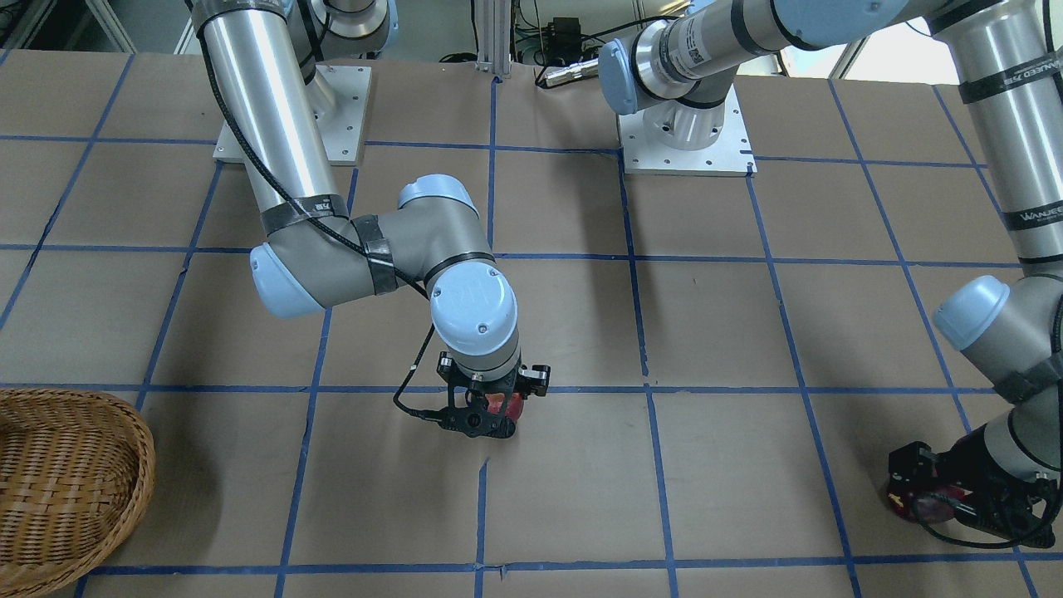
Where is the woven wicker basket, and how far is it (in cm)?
(77, 468), 75.1 cm
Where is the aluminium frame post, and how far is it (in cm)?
(493, 16), 108.9 cm
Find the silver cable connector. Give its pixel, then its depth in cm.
(570, 73), 117.1 cm
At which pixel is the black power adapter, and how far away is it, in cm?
(563, 38), 223.6 cm
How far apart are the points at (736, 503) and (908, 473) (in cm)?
21.3
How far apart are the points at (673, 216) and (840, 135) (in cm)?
42.2
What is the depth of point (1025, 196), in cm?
60.4
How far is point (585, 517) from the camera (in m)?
0.77
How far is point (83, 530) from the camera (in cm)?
71.8
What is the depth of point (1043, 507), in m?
0.80
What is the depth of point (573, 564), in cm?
74.1
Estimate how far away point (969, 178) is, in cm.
111.1
